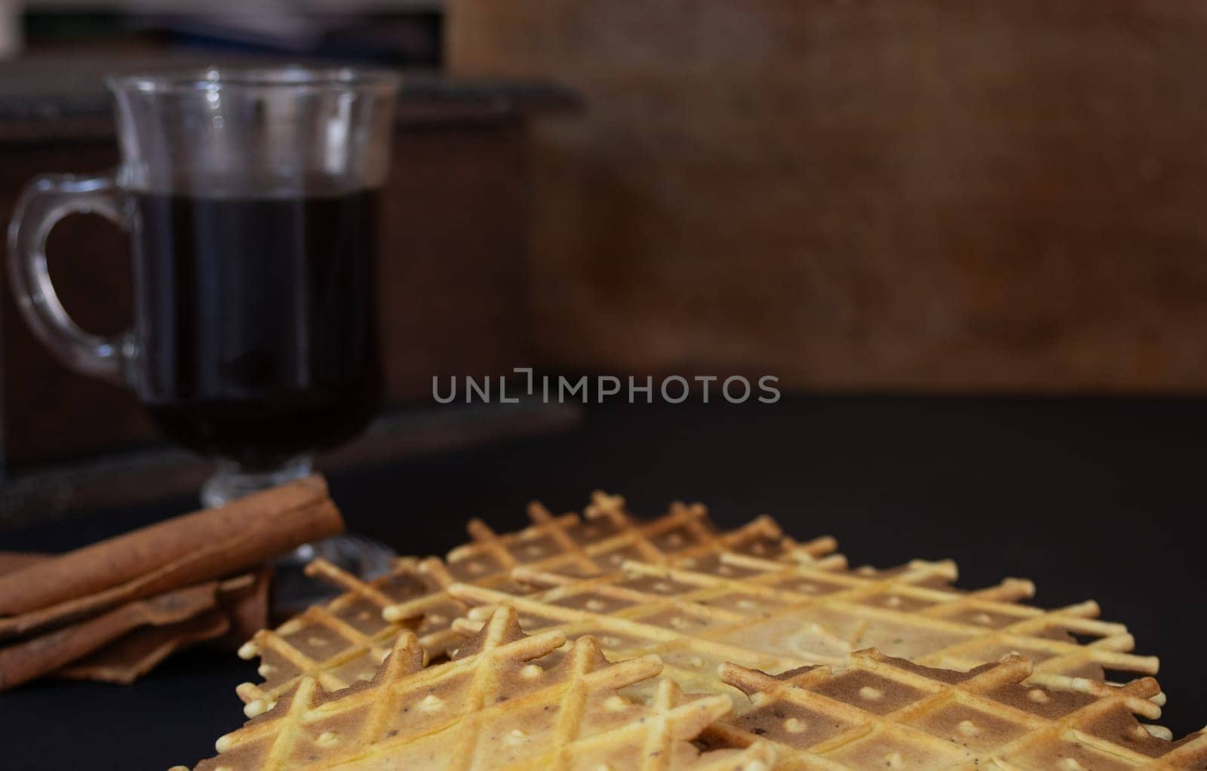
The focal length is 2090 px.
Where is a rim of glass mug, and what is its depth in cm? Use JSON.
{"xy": [259, 78], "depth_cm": 52.4}
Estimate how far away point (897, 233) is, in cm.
73.0
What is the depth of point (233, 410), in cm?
53.4
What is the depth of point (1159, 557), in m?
0.572
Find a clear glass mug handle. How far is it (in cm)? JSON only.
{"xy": [38, 275], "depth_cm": 55.2}
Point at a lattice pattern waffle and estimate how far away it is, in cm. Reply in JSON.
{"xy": [810, 617], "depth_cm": 47.8}
